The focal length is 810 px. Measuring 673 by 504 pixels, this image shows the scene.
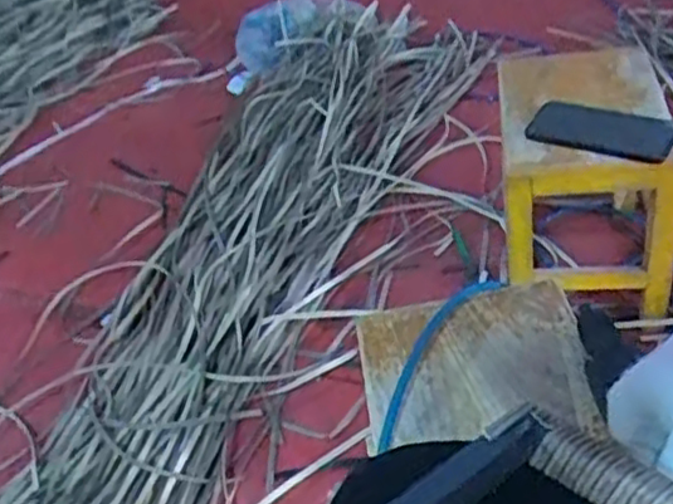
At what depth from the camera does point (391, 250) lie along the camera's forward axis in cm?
126.0

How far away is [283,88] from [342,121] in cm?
18.2

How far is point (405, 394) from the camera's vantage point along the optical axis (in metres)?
0.670

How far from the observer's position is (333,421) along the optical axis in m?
1.016

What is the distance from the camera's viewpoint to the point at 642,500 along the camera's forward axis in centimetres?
39.7

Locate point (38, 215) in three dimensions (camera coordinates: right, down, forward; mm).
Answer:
(-538, -66, 1464)

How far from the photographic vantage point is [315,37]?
1902mm

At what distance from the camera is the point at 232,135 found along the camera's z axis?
1611mm

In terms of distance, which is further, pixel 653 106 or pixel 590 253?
pixel 590 253

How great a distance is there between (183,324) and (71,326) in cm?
20.3

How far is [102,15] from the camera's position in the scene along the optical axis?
87.79 inches

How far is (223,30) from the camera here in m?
2.066

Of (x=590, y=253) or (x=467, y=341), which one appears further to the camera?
(x=590, y=253)

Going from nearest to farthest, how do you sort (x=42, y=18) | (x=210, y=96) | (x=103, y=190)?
(x=103, y=190)
(x=210, y=96)
(x=42, y=18)

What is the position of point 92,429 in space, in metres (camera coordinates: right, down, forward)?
(-0.304, 0.221, 1.010)

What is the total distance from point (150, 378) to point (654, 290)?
26.17 inches

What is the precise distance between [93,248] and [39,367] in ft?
0.913

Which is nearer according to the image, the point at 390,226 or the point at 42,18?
the point at 390,226

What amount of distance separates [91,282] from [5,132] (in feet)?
1.901

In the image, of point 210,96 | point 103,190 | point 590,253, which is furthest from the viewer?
point 210,96

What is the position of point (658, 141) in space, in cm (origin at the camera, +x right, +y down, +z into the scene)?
(37.1, -12.8, 92.8)

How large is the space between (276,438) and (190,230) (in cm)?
47.6

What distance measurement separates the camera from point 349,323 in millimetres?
1133
